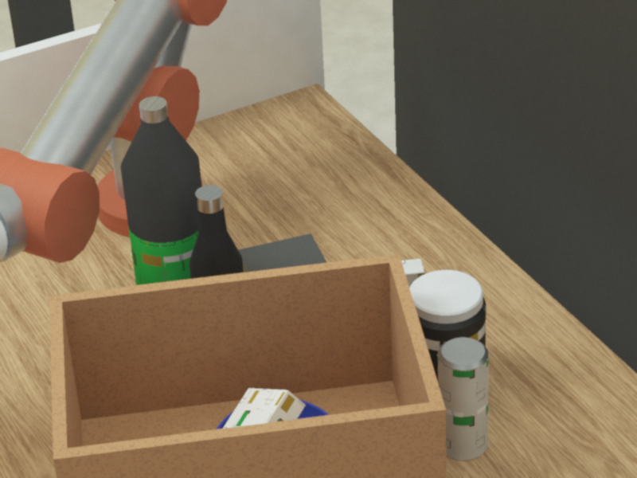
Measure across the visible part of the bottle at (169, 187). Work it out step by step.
Actual span ~ 8.6 cm
Opposite edges: (124, 193), (201, 184)
Span in the image = sqrt((201 - 124)**2 + (193 - 184)**2) = 78 px
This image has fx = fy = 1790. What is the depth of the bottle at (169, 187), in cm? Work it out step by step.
Depth = focal length * actual span / span in the image = 1790 * 8.6 / 78 = 197.4 cm
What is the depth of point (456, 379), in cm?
185.2
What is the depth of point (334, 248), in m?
2.249
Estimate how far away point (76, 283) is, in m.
2.214
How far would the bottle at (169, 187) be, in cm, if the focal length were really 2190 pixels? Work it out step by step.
Depth = focal length * actual span / span in the image = 2190 * 8.6 / 78 = 241.5 cm
